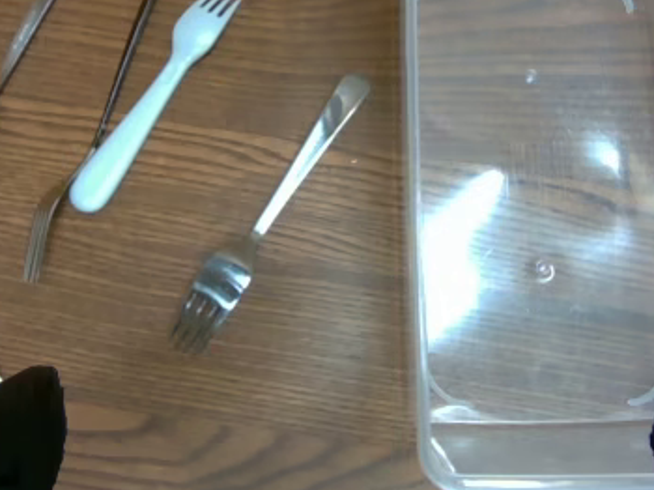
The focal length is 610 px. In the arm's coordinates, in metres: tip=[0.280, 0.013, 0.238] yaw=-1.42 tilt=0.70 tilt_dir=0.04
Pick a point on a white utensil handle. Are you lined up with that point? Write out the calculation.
White utensil handle: at (105, 169)
Spot straight below the gripper: (319, 350)
Offset right in the picture ≈ -0.123 m
Offset up in the picture ≈ 0.098 m
Picture right, in the arm's axes = (cos(yaw), sin(yaw)) = (cos(-1.42), sin(-1.42)) = (0.150, -0.989)
Picture up, in the arm's axes = (-sin(yaw), cos(yaw)) = (0.989, 0.150)
Move = offset right * picture right + offset up * picture up = -0.123 * (0.150, -0.989) + 0.098 * (0.989, 0.150) = (0.078, 0.136) m
Target = tip + move = (0.280, 0.013) + (0.078, 0.136) = (0.358, 0.149) m
Length of the move = sqrt(0.078^2 + 0.136^2) = 0.157 m
Lined up (within 0.02 m)? 0.157 >= 0.02, so no
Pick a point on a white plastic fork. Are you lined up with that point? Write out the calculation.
White plastic fork: at (200, 25)
Spot straight below the gripper: (319, 350)
Offset right in the picture ≈ -0.076 m
Offset up in the picture ≈ 0.187 m
Picture right, in the arm's axes = (cos(yaw), sin(yaw)) = (cos(-1.42), sin(-1.42)) = (0.150, -0.989)
Picture up, in the arm's axes = (-sin(yaw), cos(yaw)) = (0.989, 0.150)
Move = offset right * picture right + offset up * picture up = -0.076 * (0.150, -0.989) + 0.187 * (0.989, 0.150) = (0.174, 0.103) m
Target = tip + move = (0.280, 0.013) + (0.174, 0.103) = (0.454, 0.116) m
Length of the move = sqrt(0.174^2 + 0.103^2) = 0.202 m
Lined up (within 0.02 m)? 0.202 >= 0.02, so no
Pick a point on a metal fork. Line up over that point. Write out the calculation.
Metal fork: at (225, 273)
Spot straight below the gripper: (319, 350)
Offset right in the picture ≈ -0.053 m
Offset up in the picture ≈ 0.040 m
Picture right, in the arm's axes = (cos(yaw), sin(yaw)) = (cos(-1.42), sin(-1.42)) = (0.150, -0.989)
Picture up, in the arm's axes = (-sin(yaw), cos(yaw)) = (0.989, 0.150)
Move = offset right * picture right + offset up * picture up = -0.053 * (0.150, -0.989) + 0.040 * (0.989, 0.150) = (0.032, 0.058) m
Target = tip + move = (0.280, 0.013) + (0.032, 0.058) = (0.312, 0.071) m
Length of the move = sqrt(0.032^2 + 0.058^2) = 0.066 m
Lined up before moving (within 0.02 m)? 0.066 >= 0.02, so no
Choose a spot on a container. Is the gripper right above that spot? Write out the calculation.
Container: at (619, 272)
Spot straight below the gripper: (319, 350)
Offset right in the picture ≈ 0.176 m
Offset up in the picture ≈ 0.045 m
Picture right, in the arm's axes = (cos(yaw), sin(yaw)) = (cos(-1.42), sin(-1.42)) = (0.150, -0.989)
Picture up, in the arm's axes = (-sin(yaw), cos(yaw)) = (0.989, 0.150)
Move = offset right * picture right + offset up * picture up = 0.176 * (0.150, -0.989) + 0.045 * (0.989, 0.150) = (0.071, -0.167) m
Target = tip + move = (0.280, 0.013) + (0.071, -0.167) = (0.351, -0.154) m
Length of the move = sqrt(0.071^2 + (-0.167)^2) = 0.181 m
Lined up (within 0.02 m)? 0.181 >= 0.02, so no
